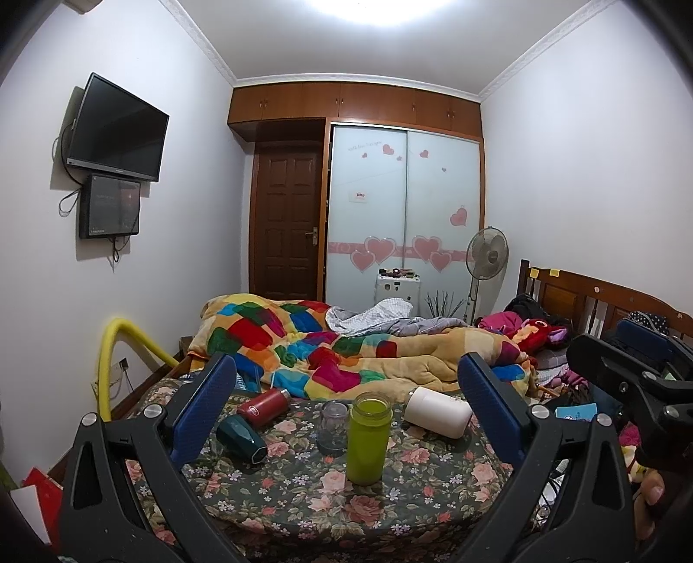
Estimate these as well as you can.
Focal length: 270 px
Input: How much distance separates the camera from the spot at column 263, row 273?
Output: about 2.97 m
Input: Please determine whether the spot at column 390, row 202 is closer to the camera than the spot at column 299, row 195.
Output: yes
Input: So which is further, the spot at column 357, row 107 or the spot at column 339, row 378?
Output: the spot at column 357, row 107
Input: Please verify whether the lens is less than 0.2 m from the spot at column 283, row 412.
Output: no
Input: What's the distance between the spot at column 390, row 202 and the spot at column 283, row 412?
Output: about 2.09 m
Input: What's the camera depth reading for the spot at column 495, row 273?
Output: about 1.89 m
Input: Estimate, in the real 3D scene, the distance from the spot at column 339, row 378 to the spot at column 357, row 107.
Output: about 2.29 m
